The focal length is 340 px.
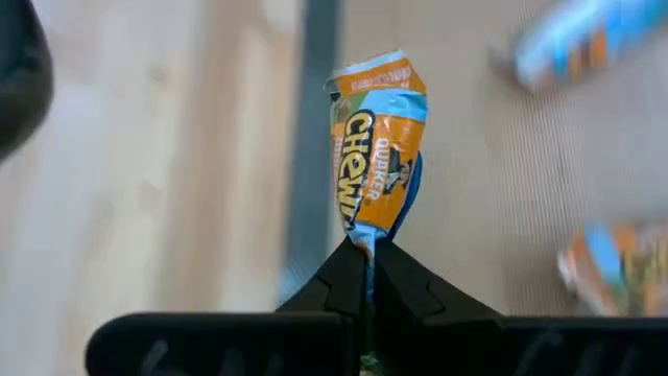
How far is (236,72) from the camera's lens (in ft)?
0.683

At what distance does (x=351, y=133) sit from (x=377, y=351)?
6.1 cm

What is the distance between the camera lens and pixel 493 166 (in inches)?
6.74

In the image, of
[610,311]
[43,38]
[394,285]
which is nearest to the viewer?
[394,285]

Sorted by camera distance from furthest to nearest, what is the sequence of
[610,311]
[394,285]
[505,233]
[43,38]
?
1. [43,38]
2. [505,233]
3. [610,311]
4. [394,285]

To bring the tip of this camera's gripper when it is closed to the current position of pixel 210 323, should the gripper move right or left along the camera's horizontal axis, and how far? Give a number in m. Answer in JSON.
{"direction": "left", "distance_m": 0.023}

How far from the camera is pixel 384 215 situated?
0.305 feet

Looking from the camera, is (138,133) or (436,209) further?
(138,133)

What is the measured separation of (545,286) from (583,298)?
0.080 ft

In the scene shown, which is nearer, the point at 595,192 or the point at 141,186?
the point at 595,192

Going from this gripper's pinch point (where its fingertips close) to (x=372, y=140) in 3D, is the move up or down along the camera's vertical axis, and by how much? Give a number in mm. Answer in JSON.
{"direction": "up", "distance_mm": 34}

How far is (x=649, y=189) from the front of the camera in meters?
0.159

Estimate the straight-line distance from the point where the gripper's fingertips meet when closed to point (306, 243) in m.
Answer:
0.068

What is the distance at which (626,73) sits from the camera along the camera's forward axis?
0.579 ft

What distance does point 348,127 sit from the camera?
0.102 metres

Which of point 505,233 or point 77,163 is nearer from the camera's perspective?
point 505,233

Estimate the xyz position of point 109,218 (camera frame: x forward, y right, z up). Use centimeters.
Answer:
(19.0, -12.9, -1.5)

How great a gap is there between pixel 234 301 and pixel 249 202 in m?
0.051

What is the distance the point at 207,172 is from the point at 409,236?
0.117 m

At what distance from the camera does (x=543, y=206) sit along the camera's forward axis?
16.3 cm

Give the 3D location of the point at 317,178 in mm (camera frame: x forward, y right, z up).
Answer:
(182, -10, 7)

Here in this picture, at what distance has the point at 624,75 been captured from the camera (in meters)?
0.176

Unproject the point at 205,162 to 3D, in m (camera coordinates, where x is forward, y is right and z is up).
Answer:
(0.193, -0.075, 0.017)

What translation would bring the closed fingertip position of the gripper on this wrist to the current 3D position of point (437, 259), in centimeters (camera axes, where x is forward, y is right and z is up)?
(5.2, 3.9, -1.4)

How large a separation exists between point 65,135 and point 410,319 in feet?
0.803

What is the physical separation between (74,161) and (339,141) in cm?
19.0

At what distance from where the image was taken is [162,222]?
0.608 ft
